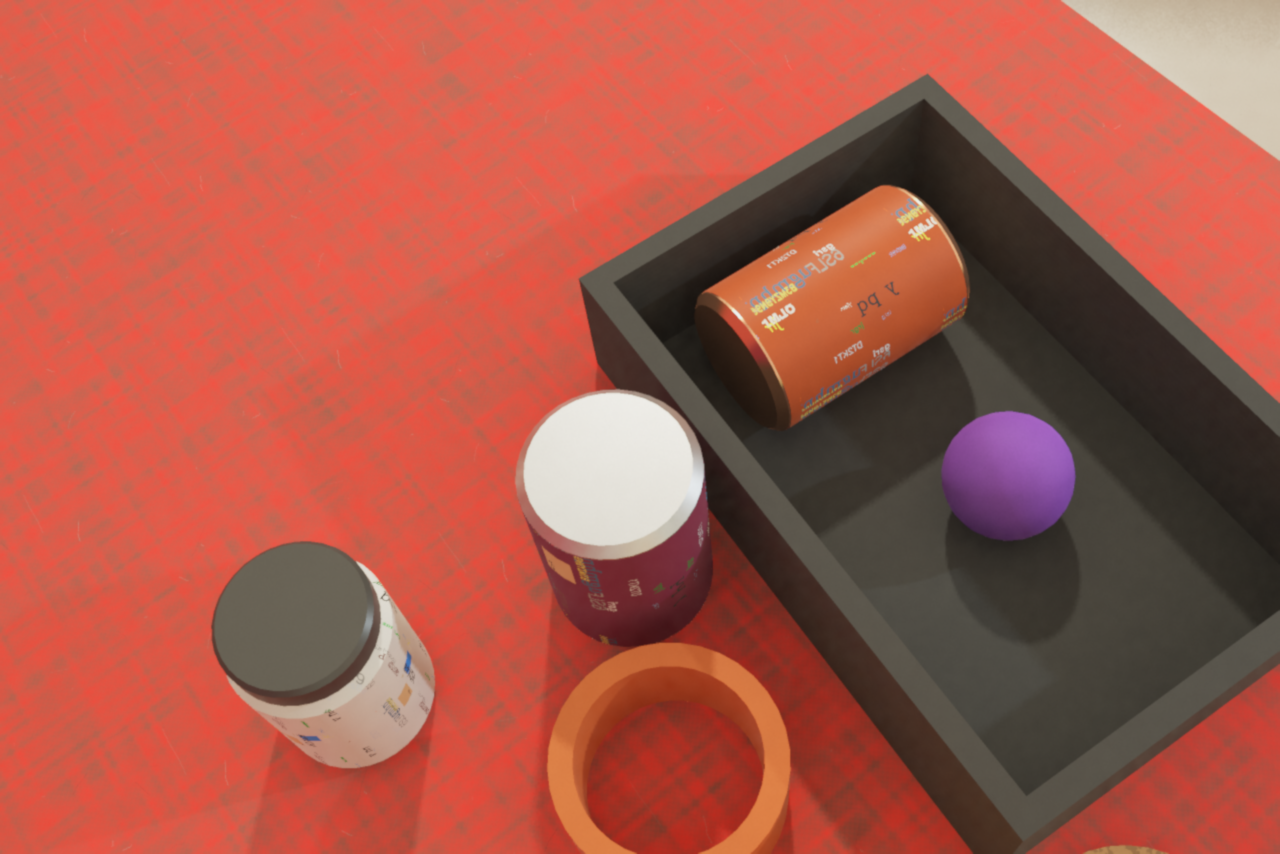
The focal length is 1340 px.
- what is distance of the jar near (x=323, y=654) to the camera
Use cm.
- Around 50.3 cm
- Camera-wise, the surface at (x=259, y=842) or the surface at (x=409, y=350), which is closer?
- The surface at (x=259, y=842)
- Estimate how far from the lens the can near (x=833, y=306) is. Use cm.
- Around 59.1 cm
